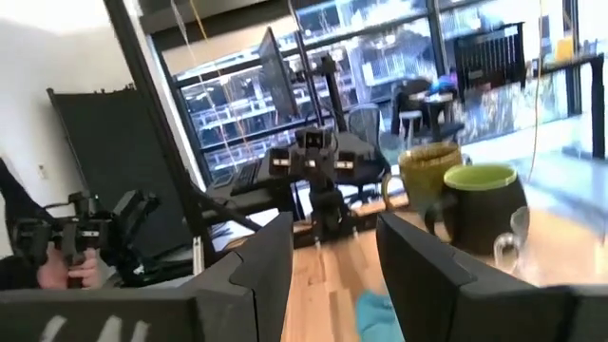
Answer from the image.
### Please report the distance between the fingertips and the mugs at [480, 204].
321 mm

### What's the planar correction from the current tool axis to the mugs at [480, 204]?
191 mm to the right, then 110 mm down

